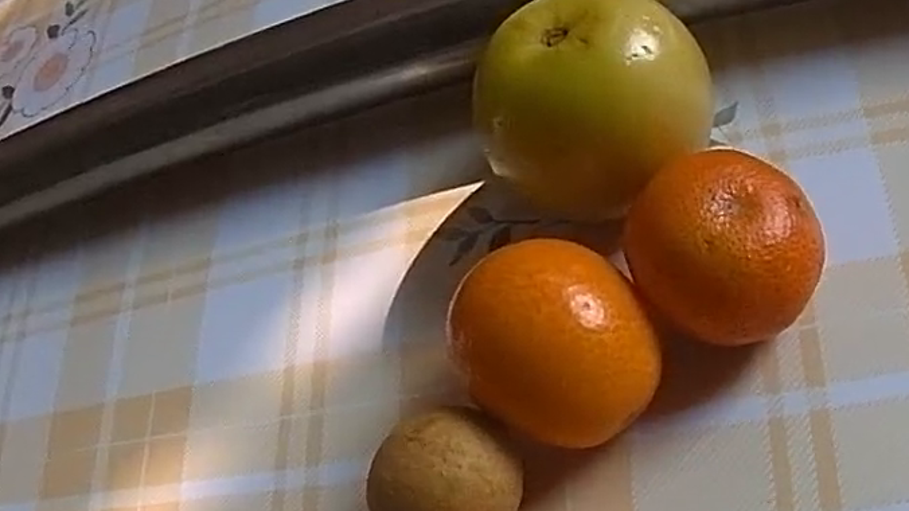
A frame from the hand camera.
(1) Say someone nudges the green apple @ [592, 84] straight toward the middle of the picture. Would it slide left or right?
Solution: left
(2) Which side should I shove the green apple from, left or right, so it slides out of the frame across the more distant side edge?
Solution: right
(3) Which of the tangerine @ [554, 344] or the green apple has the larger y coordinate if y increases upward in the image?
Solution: the green apple
